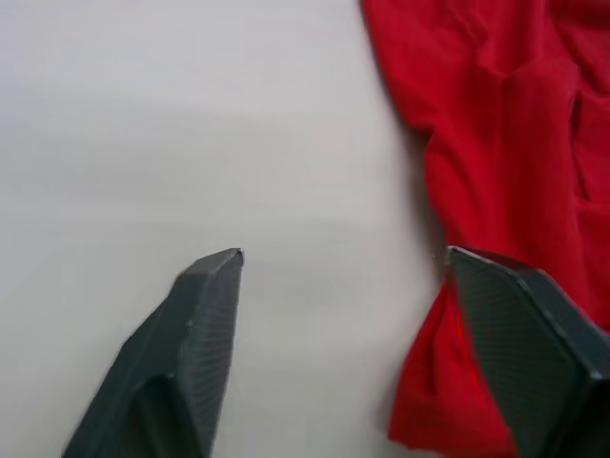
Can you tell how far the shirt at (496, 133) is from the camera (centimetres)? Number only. 16.4
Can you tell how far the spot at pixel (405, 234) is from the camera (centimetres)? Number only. 15.0
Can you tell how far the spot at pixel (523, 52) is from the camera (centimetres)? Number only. 19.6
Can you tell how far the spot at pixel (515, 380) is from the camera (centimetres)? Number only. 6.9
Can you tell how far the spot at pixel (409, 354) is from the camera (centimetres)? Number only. 12.7
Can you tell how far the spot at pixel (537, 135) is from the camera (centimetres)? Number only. 15.6
